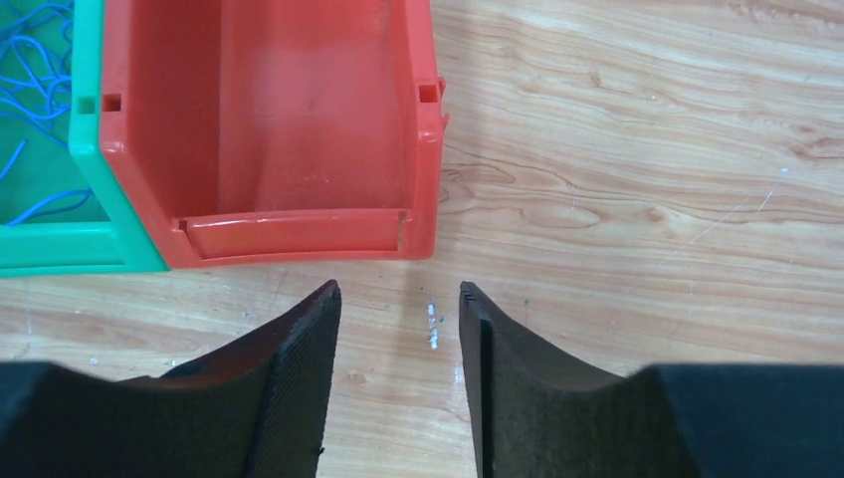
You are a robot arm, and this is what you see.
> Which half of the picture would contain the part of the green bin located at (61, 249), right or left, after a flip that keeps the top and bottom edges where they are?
Right.
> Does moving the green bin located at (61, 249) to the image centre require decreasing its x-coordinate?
No.
